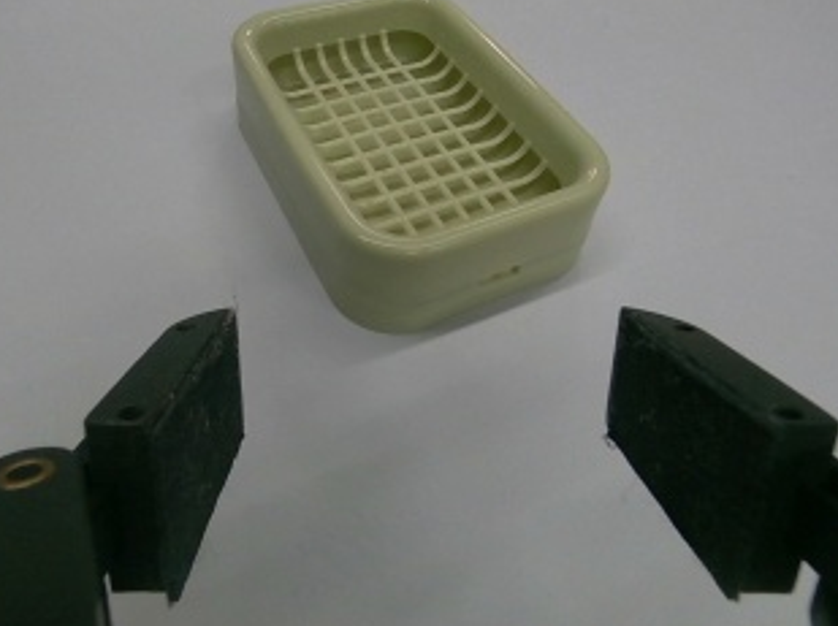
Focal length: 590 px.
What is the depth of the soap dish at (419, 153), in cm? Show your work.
Real size ~ 9.0 cm
Edges: (285, 211), (532, 80)
Apparent size = sqrt((532 - 285)**2 + (211 - 80)**2) = 280 px
Distance from the camera = focal length * real size / apparent size = 590 * 9.0 / 280 = 19.0 cm
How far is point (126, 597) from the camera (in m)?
0.129
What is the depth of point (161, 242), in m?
0.188
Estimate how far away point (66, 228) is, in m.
0.189
